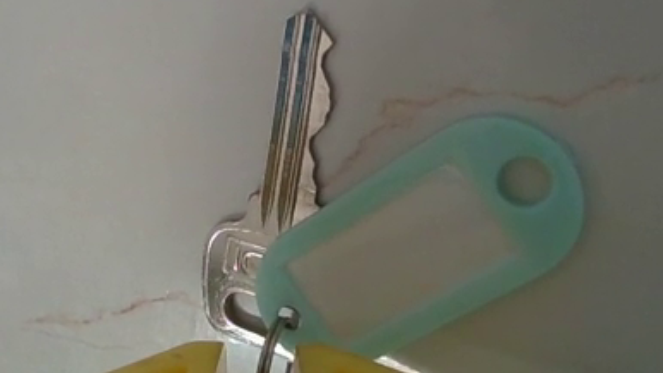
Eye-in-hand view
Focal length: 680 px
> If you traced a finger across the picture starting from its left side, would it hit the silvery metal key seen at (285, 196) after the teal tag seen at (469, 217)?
No
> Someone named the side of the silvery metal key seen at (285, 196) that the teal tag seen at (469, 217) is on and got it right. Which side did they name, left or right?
Right
